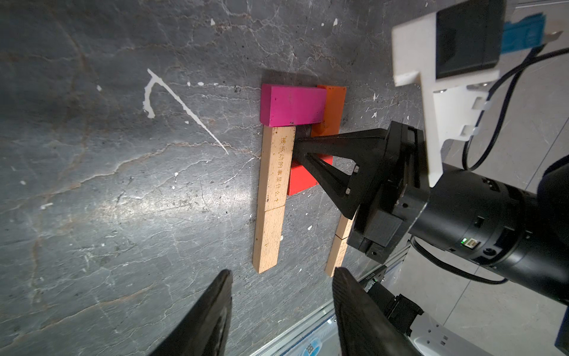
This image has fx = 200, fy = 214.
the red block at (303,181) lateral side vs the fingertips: Right.
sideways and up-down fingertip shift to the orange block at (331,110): Right: 4.5 cm, up: 5.0 cm.
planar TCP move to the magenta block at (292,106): Right: 0.7 cm, up: 5.9 cm.
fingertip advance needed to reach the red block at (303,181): 11.4 cm.
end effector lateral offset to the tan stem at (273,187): Left: 1.0 cm.
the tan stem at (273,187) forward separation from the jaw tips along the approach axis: 9.3 cm.
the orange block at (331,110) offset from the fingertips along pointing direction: 13.2 cm.
